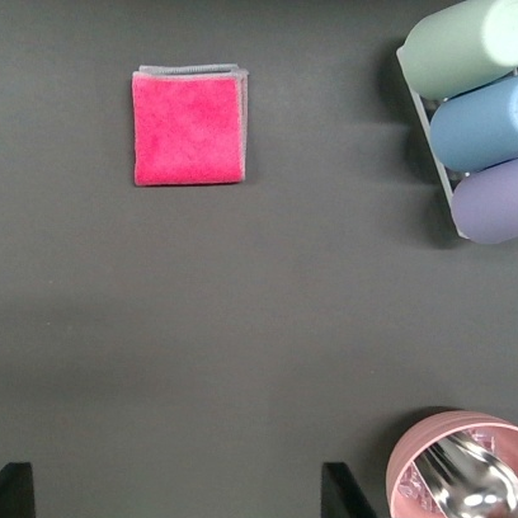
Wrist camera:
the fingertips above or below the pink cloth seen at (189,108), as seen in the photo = below
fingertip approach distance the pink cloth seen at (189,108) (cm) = 38
